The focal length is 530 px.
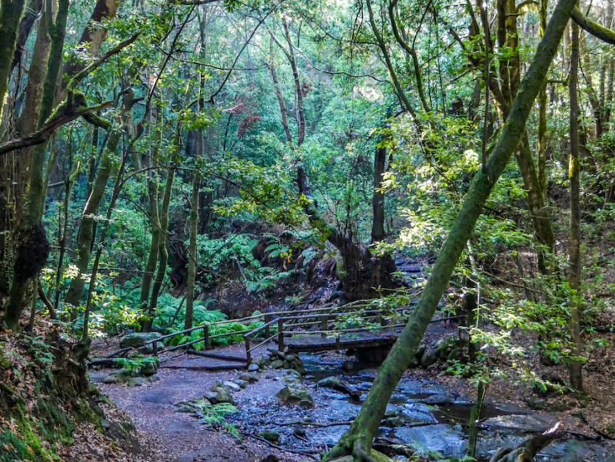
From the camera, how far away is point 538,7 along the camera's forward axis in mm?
12417

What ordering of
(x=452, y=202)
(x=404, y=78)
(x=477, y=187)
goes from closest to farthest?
1. (x=477, y=187)
2. (x=452, y=202)
3. (x=404, y=78)

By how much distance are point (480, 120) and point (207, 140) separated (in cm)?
1814

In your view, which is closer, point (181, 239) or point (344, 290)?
point (344, 290)

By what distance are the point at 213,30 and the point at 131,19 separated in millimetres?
18726

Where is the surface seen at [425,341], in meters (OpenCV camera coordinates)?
(3.63, 3.41, 16.73)

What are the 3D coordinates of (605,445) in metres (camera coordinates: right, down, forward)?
(5.08, 3.67, 9.51)

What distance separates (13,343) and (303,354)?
38.1 ft

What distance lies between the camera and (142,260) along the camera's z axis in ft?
72.6

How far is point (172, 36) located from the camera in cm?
1768

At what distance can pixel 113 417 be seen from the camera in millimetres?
8252

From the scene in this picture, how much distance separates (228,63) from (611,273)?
12.8 m

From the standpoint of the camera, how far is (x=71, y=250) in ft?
66.7

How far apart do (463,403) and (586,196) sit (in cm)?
962

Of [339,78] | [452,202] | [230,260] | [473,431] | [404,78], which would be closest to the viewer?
[473,431]

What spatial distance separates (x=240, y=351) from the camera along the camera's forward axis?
15.6 meters

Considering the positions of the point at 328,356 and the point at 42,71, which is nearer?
the point at 42,71

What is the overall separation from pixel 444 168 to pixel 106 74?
239 inches

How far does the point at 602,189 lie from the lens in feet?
60.2

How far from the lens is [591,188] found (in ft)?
60.5

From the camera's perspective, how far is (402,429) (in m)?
10.6

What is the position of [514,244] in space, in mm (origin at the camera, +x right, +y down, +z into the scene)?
(3893, 253, 10255)

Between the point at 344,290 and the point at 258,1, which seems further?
the point at 344,290
